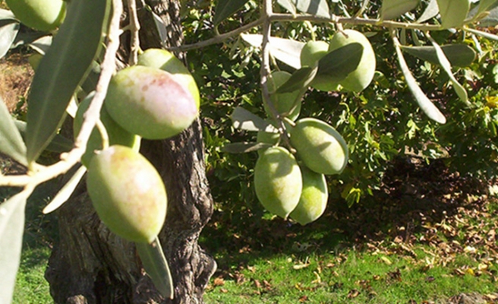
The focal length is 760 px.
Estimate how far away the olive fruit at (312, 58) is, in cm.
31.4
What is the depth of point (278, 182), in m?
0.279
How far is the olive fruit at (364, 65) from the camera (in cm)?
30.1
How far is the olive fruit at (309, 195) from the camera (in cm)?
29.7
